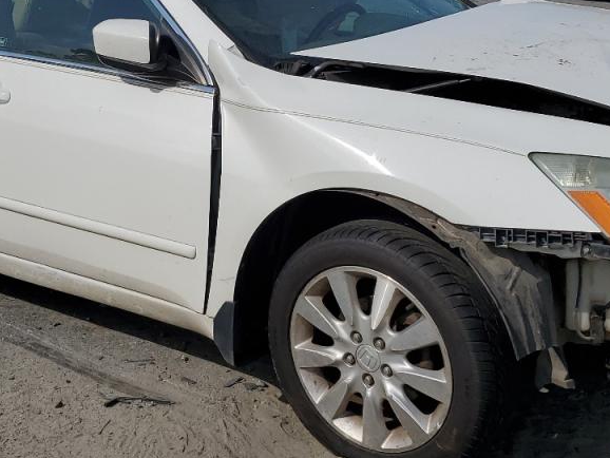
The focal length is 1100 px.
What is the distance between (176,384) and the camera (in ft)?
13.2

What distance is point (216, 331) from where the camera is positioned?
3.65m

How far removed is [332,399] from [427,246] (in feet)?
1.96

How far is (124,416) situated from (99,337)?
2.38 ft

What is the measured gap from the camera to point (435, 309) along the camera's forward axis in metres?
3.13

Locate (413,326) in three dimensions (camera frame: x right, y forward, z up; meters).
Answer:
(0.31, 3.21, -0.28)

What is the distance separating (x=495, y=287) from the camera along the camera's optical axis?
308cm

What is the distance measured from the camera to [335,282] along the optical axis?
3341mm

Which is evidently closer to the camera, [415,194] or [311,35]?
[415,194]

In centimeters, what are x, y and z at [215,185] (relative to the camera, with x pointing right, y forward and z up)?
(-29, 353, 14)

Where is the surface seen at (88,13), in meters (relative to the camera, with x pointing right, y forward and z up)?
(-0.80, 3.99, 0.80)

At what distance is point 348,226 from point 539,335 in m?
0.65

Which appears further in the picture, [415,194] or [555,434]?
[555,434]

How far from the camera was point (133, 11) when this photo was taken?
152 inches

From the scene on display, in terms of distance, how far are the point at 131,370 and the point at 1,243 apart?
72 cm

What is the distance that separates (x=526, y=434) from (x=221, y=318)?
1.09 metres

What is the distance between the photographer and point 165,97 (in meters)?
3.64

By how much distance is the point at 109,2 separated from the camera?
394 cm

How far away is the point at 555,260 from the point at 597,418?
2.98 feet

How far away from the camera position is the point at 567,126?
3.13 meters

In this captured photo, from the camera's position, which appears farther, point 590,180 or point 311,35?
point 311,35
